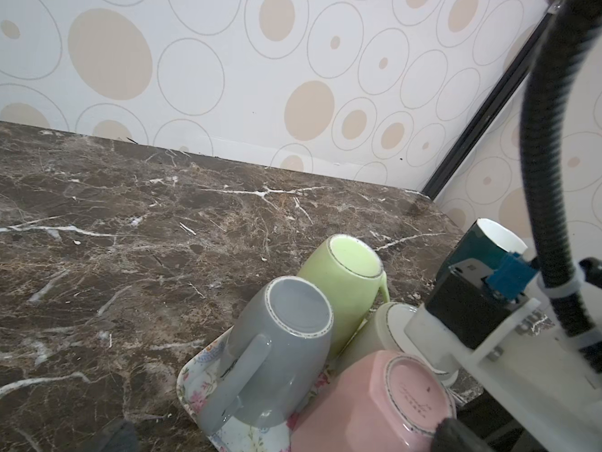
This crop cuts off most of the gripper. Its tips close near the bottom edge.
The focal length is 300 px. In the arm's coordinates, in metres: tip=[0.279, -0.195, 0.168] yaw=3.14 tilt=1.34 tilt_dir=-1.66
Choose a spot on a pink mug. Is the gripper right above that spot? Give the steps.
Pink mug: pixel (368, 417)
Spot straight below the gripper: below the image
Gap right in the image ≈ 0.076 m
Gap up in the image ≈ 0.040 m
Image right, in the arm's axes = (cos(yaw), sin(yaw)) = (cos(3.14), sin(3.14)) = (-1.000, 0.002)
Image up, in the arm's axes = (-sin(yaw), cos(yaw)) = (-0.002, -1.000)
Move = gap right × image right + gap up × image up = 0.076 × (-1.000, 0.002) + 0.040 × (-0.002, -1.000) = (-0.076, -0.040) m
Target = tip + move = (0.279, -0.195) + (-0.076, -0.040) = (0.203, -0.235) m
Distance to move = √((-0.076)² + (-0.040)²) = 0.086 m
Lined up (within 0.02 m)? 0.086 ≥ 0.02, so no
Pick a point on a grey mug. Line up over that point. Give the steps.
Grey mug: pixel (276, 356)
Spot straight below the gripper: below the image
Gap right in the image ≈ 0.024 m
Gap up in the image ≈ 0.076 m
Image right, in the arm's axes = (cos(yaw), sin(yaw)) = (cos(3.14), sin(3.14)) = (-1.000, 0.002)
Image up, in the arm's axes = (-sin(yaw), cos(yaw)) = (-0.002, -1.000)
Move = gap right × image right + gap up × image up = 0.024 × (-1.000, 0.002) + 0.076 × (-0.002, -1.000) = (-0.024, -0.076) m
Target = tip + move = (0.279, -0.195) + (-0.024, -0.076) = (0.255, -0.271) m
Distance to move = √((-0.024)² + (-0.076)²) = 0.080 m
Lined up before moving (within 0.02 m)? 0.080 ≥ 0.02, so no
